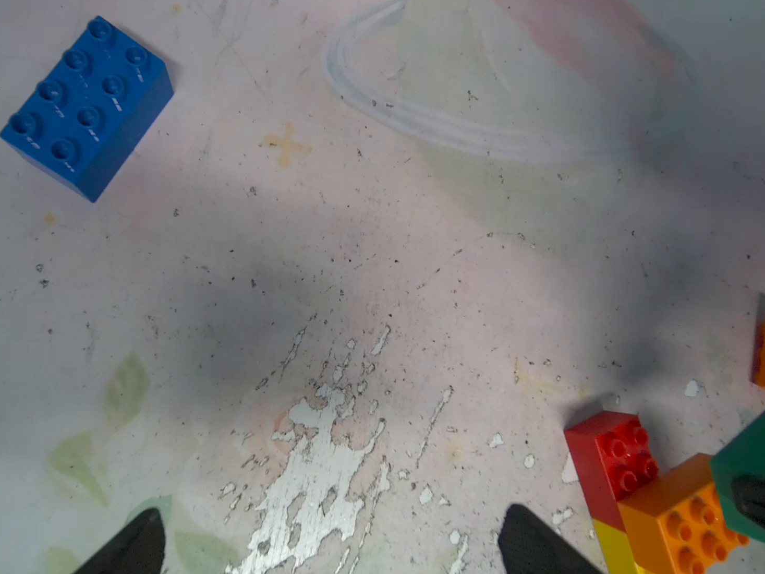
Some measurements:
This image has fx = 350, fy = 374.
<question>how far from the blue brick at pixel [85, 117] are the gripper tips right now
Report lengths in centimetres. Round it. Answer in JSON.</question>
<answer>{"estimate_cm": 17}</answer>
<question>Which gripper-frame move puts the fingers right at the yellow brick at pixel [623, 573] in centimetres? Round it. Answer in JSON. Positive means right and down and forward.</question>
<answer>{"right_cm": 15, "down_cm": 11, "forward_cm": 4}</answer>
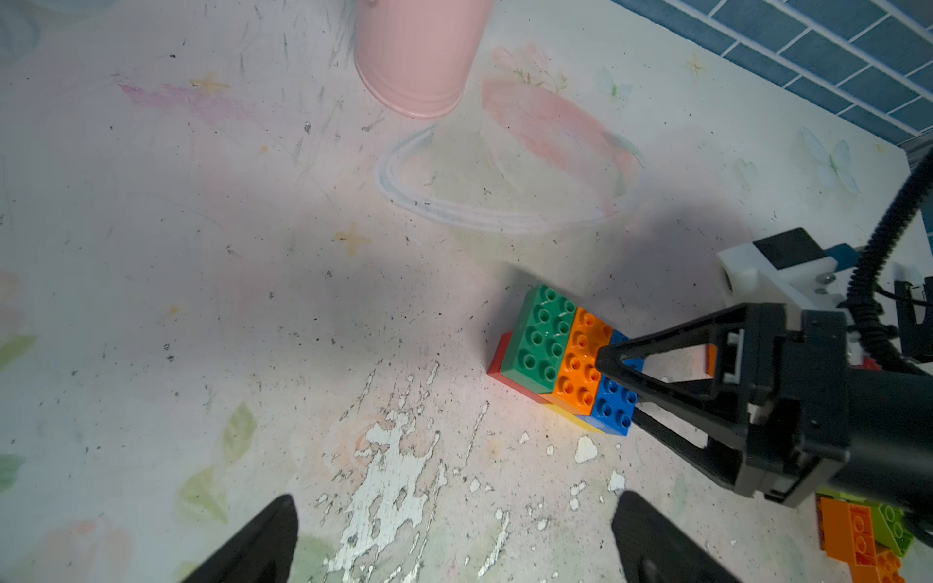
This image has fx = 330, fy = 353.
<question>how far from the orange lego brick at pixel [591, 334] are the gripper tips right now
Report lengths in centimetres. Round it. Answer in JSON.</question>
<answer>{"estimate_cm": 15}</answer>
<question>Which gripper-frame move puts the fingers right at the pink pen cup in centimetres? Round it. Answer in JSON. Positive means right and down and forward.</question>
<answer>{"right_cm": -3, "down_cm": -14, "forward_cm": 20}</answer>
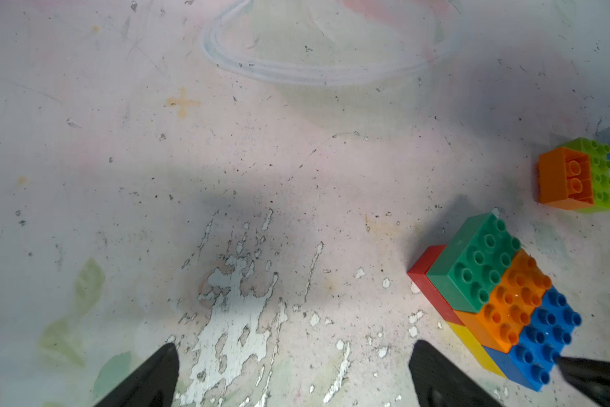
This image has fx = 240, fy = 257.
<question>how far from the orange lego brick at pixel [496, 325] are the gripper tips right now
Report lengths in centimetres. Round it. Answer in JSON.</question>
<answer>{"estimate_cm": 15}</answer>
<question>Which gripper-frame move puts the fingers right at the blue studded plastic brick at pixel [527, 365] in centimetres? Round it. Answer in JSON. Positive means right and down and forward.</question>
<answer>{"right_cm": 15, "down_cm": 6, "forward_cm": 3}</answer>
